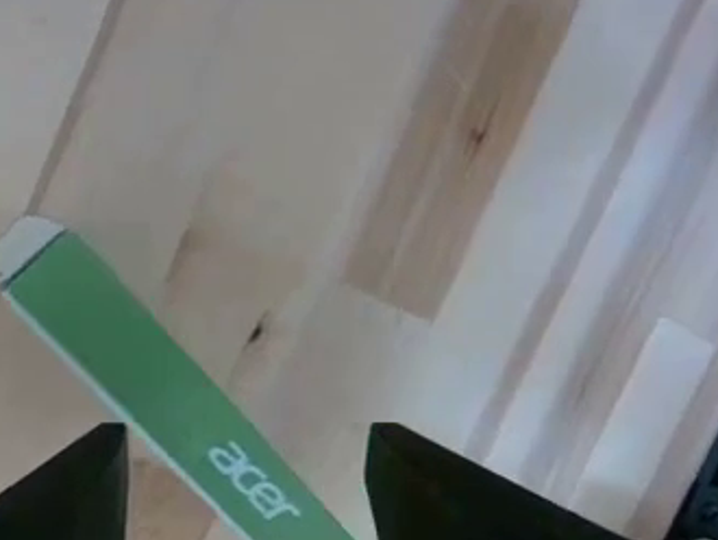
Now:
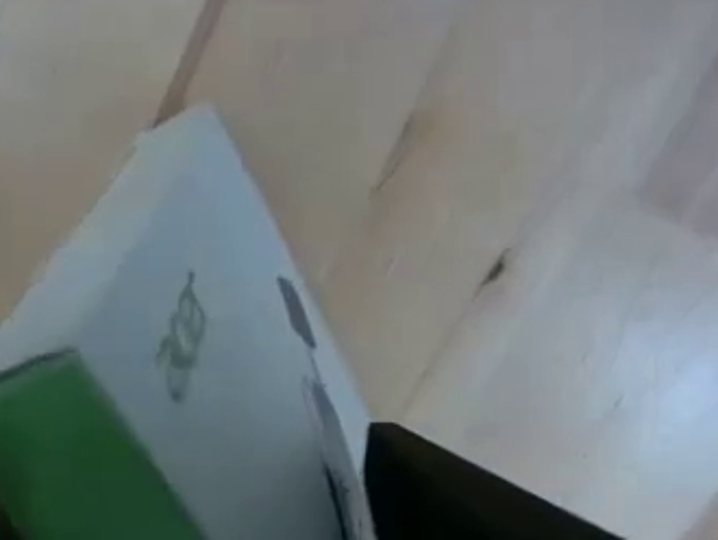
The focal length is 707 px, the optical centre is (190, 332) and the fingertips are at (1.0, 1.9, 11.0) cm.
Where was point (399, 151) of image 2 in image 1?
[179, 258]
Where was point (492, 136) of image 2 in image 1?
[243, 245]
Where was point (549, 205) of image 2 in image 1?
[288, 289]
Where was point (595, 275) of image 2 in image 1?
[327, 334]
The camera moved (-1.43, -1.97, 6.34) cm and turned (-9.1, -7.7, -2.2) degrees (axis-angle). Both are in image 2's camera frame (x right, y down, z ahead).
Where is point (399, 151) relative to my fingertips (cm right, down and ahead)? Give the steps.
Same point in image 1: (179, 258)
Lens distortion: small
Without the rotation = (179, 258) rotated by (9.1, 7.7, 2.2) degrees = (281, 142)
Disparity in x = 281 − 399 = -118 px
Pixels from centre = 281 − 190 = 91 px
Depth = (focal length × move right − pixels from centre × move ahead) / disparity = (707 × (-1.43) − 91 × 6.34) / (-118) = (-1011.01 − 576.94) / (-118) = -1587.95 / (-118) = 13.5 cm
Right of the camera = (x − centre x) × depth / focal length = (399 − 190) × 13.5 / 707 = 4.0 cm
Down from the camera = (y − centre y) × depth / focal length = (151 − 332) × 13.5 / 707 = -3.5 cm
From the fingertips = (right, down, depth) − fingertips = (4.0, -3.5, 13.5) − (1.0, 1.9, 11.0) = (3.0, -5.4, 2.5) cm
Would closing now pinch that exact spot? no
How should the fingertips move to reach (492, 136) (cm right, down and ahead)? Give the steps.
Same point in image 1: (243, 245)
Lens distortion: small
Without the rotation = (243, 245) rotated by (9.1, 7.7, 2.2) degrees = (349, 129)
Disparity in x = 349 − 492 = -143 px
Pixels from centre = 349 − 190 = 159 px
Depth = (focal length × move right − pixels from centre × move ahead) / disparity = (707 × (-1.43) − 159 × 6.34) / (-143) = (-1011.01 − 1008.06) / (-143) = -2019.07 / (-143) = 14.1 cm
Right of the camera = (x − centre x) × depth / focal length = (492 − 190) × 14.1 / 707 = 6.0 cm
Down from the camera = (y − centre y) × depth / focal length = (136 − 332) × 14.1 / 707 = -3.9 cm
From the fingertips = (right, down, depth) − fingertips = (6.0, -3.9, 14.1) − (1.0, 1.9, 11.0) = (5.0, -5.8, 3.1) cm
Would closing now pinch that exact spot? no
